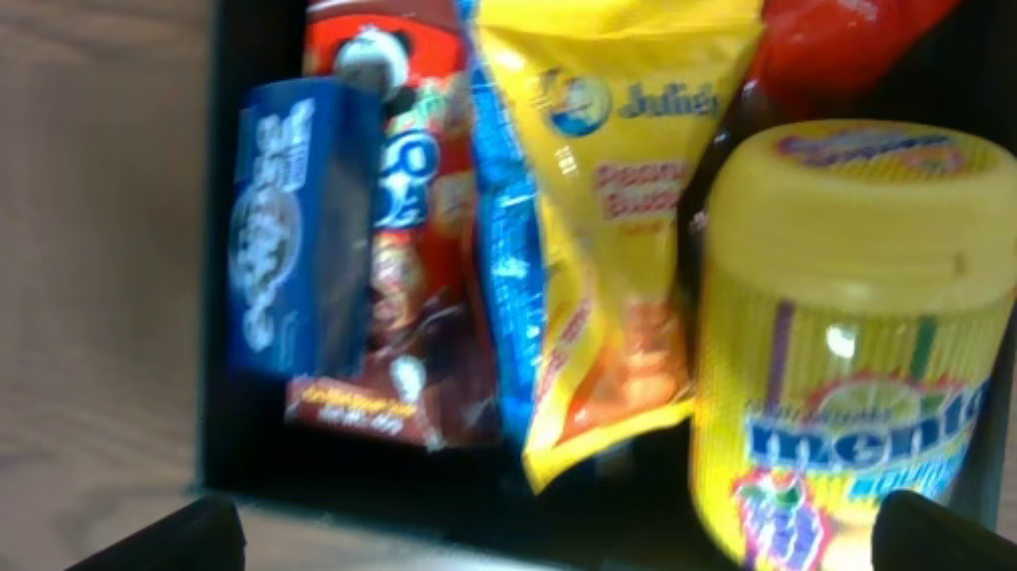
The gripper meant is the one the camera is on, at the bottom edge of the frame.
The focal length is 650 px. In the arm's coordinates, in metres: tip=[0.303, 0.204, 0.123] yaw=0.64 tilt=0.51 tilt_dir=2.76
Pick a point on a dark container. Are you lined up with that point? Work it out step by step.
Dark container: pixel (609, 529)
Where the gripper would land: (628, 447)
Gap right in the image ≈ -0.005 m
Gap up in the image ≈ -0.021 m
Image right, in the arm's axes = (cos(yaw), sin(yaw)) = (cos(0.64), sin(0.64)) = (0.802, 0.597)
Image up, in the arm's axes = (-sin(yaw), cos(yaw)) = (-0.597, 0.802)
Move = gap right × image right + gap up × image up = -0.005 × (0.802, 0.597) + (-0.021) × (-0.597, 0.802) = (0.009, -0.020) m
Target = tip + move = (0.303, 0.204) + (0.009, -0.020) = (0.312, 0.184) m
Length of the move = √(0.009² + (-0.020)²) = 0.022 m
Lined up (within 0.02 m)? 0.022 ≥ 0.02, so no
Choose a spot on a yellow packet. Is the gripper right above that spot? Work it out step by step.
Yellow packet: pixel (616, 61)
Where the gripper would land: (628, 447)
Gap right in the image ≈ 0.000 m
Gap up in the image ≈ 0.090 m
Image right, in the arm's axes = (cos(yaw), sin(yaw)) = (cos(0.64), sin(0.64)) = (0.802, 0.597)
Image up, in the arm's axes = (-sin(yaw), cos(yaw)) = (-0.597, 0.802)
Move = gap right × image right + gap up × image up = 0.000 × (0.802, 0.597) + 0.090 × (-0.597, 0.802) = (-0.054, 0.072) m
Target = tip + move = (0.303, 0.204) + (-0.054, 0.072) = (0.249, 0.276) m
Length of the move = √((-0.054)² + 0.072²) = 0.090 m
Lined up (within 0.02 m)? 0.090 ≥ 0.02, so no
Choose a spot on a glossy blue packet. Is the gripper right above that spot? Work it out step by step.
Glossy blue packet: pixel (310, 135)
Where the gripper would land: (628, 447)
Gap right in the image ≈ -0.078 m
Gap up in the image ≈ 0.078 m
Image right, in the arm's axes = (cos(yaw), sin(yaw)) = (cos(0.64), sin(0.64)) = (0.802, 0.597)
Image up, in the arm's axes = (-sin(yaw), cos(yaw)) = (-0.597, 0.802)
Move = gap right × image right + gap up × image up = -0.078 × (0.802, 0.597) + 0.078 × (-0.597, 0.802) = (-0.109, 0.016) m
Target = tip + move = (0.303, 0.204) + (-0.109, 0.016) = (0.194, 0.220) m
Length of the move = √((-0.109)² + 0.016²) = 0.110 m
Lined up (within 0.02 m)? 0.110 ≥ 0.02, so no
